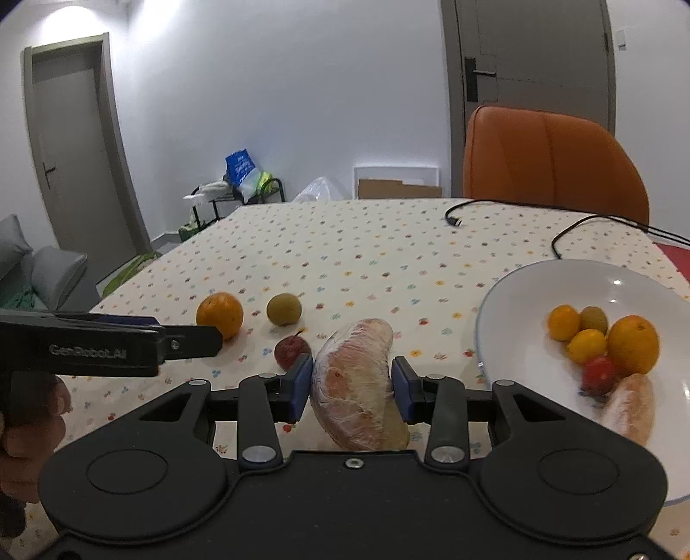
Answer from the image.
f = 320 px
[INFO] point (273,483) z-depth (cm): 4.9
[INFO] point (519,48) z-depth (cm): 106.5
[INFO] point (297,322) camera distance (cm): 25.7
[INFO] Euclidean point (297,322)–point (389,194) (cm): 149.0
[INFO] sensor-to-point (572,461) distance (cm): 4.6
